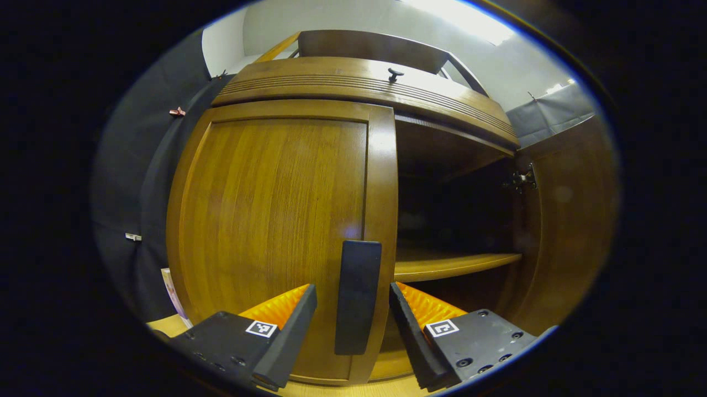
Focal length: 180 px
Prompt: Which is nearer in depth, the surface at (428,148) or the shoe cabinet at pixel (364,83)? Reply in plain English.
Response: The nearer one is the shoe cabinet at pixel (364,83).

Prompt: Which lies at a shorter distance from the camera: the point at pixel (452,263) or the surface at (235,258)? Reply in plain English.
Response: The surface at (235,258) is closer.

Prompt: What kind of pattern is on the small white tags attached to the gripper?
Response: Black-and-white square marker pattern

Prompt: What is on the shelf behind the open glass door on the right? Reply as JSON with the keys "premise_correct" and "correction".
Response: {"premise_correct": false, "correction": "The open door on the right is brown and looks wooden, not glass, and no items can be made out on the shelf."}

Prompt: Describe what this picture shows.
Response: A fisheye view shows a two-fingered gripper in front of a brown wooden cabinet, with its left door closed and its right door open to reveal a dark interior with a shelf.

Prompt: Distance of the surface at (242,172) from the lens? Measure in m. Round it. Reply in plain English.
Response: 0.16 metres from the camera.

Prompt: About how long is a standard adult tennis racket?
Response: About 27 inches (69 cm)

